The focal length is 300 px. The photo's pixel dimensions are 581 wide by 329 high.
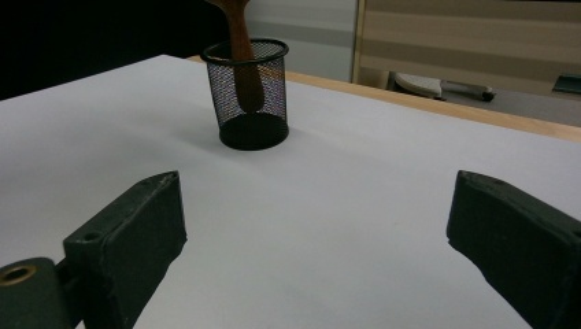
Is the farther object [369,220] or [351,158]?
[351,158]

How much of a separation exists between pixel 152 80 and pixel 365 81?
1349 millimetres

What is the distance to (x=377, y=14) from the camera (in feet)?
4.383

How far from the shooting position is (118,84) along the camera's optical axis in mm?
515

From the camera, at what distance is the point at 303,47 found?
159.1 centimetres

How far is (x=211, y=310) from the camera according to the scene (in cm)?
18.0

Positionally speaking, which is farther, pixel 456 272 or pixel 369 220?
pixel 369 220

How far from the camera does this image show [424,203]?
0.828 ft

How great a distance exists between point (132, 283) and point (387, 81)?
216.6cm

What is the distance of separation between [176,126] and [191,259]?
0.709 ft

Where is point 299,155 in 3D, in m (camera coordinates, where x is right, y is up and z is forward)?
(0.010, 0.009, 0.318)

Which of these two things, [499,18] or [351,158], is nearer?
[351,158]

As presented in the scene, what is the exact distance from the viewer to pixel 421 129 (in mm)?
357

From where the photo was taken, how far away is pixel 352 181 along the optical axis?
27.9 cm

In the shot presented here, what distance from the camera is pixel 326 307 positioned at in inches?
7.09

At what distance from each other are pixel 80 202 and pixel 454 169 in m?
0.350

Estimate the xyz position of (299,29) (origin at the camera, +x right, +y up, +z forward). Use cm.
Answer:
(5.0, 70.5, 155.5)
